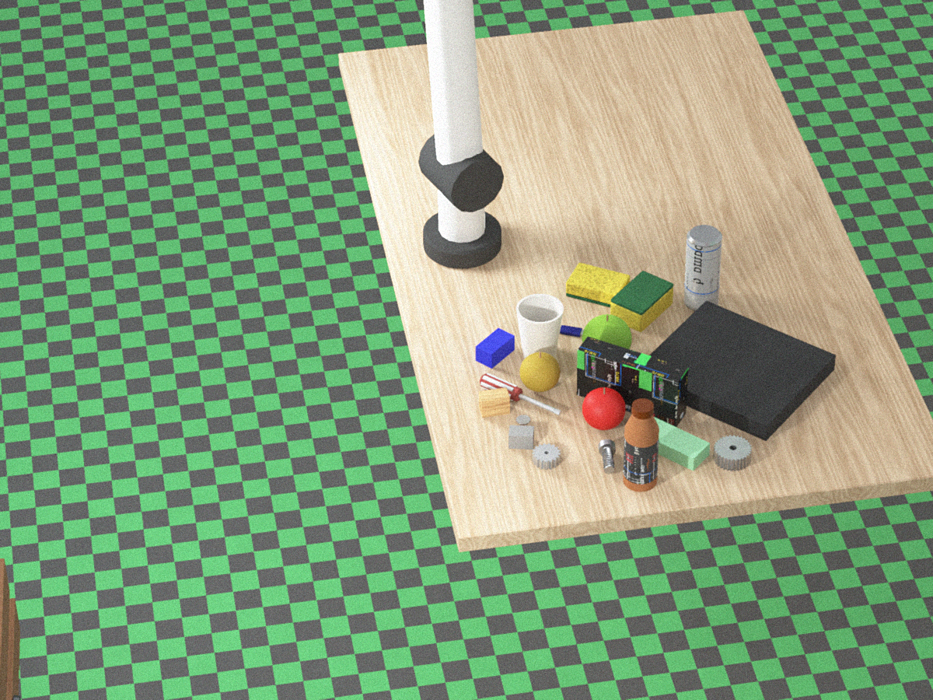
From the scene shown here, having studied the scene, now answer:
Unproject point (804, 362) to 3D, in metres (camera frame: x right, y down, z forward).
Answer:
(0.499, 0.018, 4.077)

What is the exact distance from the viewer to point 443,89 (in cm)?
412.0

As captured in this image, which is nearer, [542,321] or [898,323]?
[542,321]

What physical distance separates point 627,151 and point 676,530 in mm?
902

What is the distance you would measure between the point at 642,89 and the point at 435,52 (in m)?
0.693

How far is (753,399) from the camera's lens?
13.167ft

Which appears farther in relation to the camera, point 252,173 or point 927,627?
point 252,173

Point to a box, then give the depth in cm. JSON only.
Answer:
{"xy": [633, 378], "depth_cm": 399.6}

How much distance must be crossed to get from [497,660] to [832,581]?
0.642 m

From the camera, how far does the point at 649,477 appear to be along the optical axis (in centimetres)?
389.4

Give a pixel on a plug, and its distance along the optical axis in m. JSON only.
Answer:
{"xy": [571, 330], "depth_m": 4.175}

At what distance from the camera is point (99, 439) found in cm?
536.3

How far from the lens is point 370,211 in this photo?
592.4cm

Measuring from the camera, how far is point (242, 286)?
5.728 m

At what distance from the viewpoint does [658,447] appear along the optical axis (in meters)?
3.877

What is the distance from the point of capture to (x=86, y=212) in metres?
5.934

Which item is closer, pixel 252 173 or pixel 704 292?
pixel 704 292

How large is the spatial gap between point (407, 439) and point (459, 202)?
120.1cm

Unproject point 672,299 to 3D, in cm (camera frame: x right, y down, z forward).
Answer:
(31.6, -7.8, 422.7)
